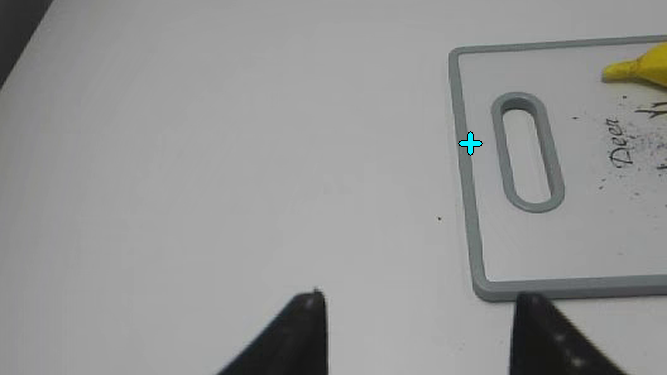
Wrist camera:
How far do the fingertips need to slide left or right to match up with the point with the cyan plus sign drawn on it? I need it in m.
0.041 right
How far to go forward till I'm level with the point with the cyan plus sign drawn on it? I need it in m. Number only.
0.323
